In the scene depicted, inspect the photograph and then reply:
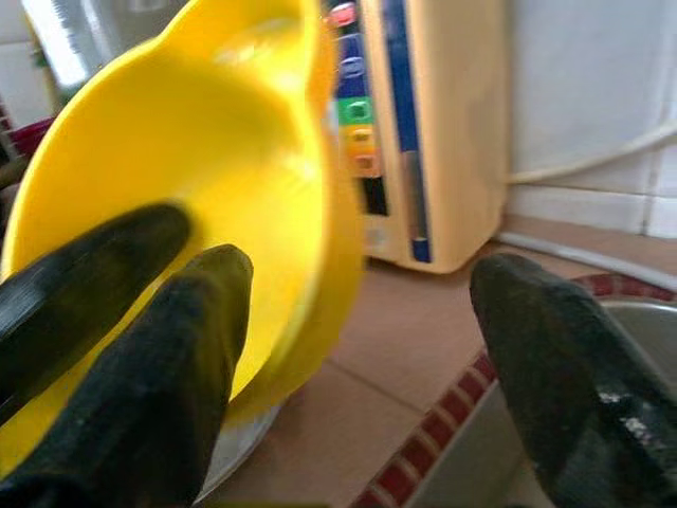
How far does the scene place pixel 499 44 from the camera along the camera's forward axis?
0.330 metres

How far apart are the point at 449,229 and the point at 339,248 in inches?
9.56

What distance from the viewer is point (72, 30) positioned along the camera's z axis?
37.7 centimetres

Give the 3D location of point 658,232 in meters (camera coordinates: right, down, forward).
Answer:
(0.273, -0.013, 0.357)

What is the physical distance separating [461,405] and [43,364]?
0.218 m

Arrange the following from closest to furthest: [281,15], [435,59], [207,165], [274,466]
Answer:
1. [281,15]
2. [207,165]
3. [274,466]
4. [435,59]

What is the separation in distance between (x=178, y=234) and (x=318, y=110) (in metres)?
0.080

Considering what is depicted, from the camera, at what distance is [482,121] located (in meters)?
0.320

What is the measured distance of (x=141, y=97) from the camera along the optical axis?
0.137 m

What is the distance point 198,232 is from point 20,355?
66 mm

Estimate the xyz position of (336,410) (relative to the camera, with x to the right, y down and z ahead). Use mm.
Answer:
(0, 101, 263)

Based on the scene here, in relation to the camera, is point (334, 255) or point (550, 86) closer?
point (334, 255)

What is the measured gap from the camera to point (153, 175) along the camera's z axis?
0.505 ft

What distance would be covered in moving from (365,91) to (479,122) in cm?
9.0

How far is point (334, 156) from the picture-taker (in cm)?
9.6

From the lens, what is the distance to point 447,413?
0.250m

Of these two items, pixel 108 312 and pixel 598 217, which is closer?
pixel 108 312

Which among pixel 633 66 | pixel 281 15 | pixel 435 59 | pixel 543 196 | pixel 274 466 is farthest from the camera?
pixel 543 196

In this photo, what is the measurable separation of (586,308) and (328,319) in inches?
2.04

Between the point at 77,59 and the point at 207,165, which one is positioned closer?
the point at 207,165

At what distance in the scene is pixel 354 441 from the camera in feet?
0.790

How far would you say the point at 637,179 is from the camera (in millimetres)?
352

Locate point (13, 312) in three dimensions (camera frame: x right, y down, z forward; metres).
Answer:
(-0.084, 0.017, 0.109)
